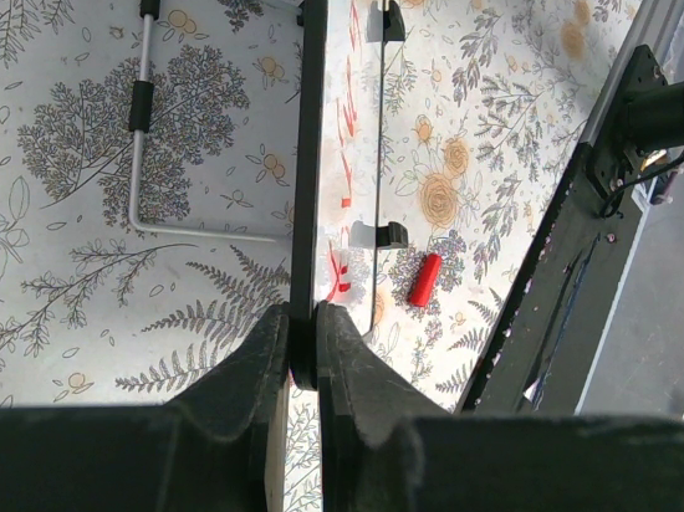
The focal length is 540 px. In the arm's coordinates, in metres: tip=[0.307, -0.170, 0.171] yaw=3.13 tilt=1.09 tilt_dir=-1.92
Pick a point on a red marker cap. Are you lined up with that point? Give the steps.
Red marker cap: pixel (429, 270)
Spot straight below the gripper: (150, 314)
Gap right in the image ≈ 0.200 m
Gap up in the image ≈ 0.032 m
Image right, in the arm's axes = (cos(yaw), sin(yaw)) = (cos(3.13), sin(3.13)) = (-1.000, 0.012)
Image up, in the arm's axes = (-sin(yaw), cos(yaw)) = (-0.012, -1.000)
Move = gap right × image right + gap up × image up = 0.200 × (-1.000, 0.012) + 0.032 × (-0.012, -1.000) = (-0.200, -0.030) m
Goal = tip + move = (0.307, -0.170) + (-0.200, -0.030) = (0.107, -0.200) m
Length of the move = √((-0.200)² + (-0.030)²) = 0.202 m
Lined up (within 0.02 m)? 0.202 ≥ 0.02, so no
